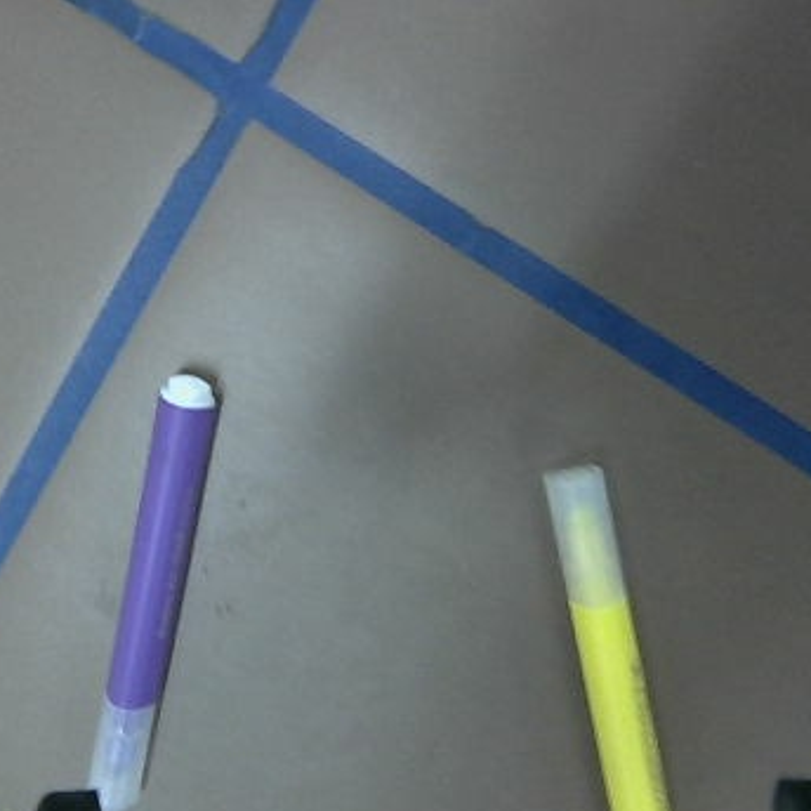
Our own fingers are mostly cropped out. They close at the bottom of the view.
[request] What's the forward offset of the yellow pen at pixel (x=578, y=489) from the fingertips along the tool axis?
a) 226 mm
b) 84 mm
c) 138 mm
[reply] c
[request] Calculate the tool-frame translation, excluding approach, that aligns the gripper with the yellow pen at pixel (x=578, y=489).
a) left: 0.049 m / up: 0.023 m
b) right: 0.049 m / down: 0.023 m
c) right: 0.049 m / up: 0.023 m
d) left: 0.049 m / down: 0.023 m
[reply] c
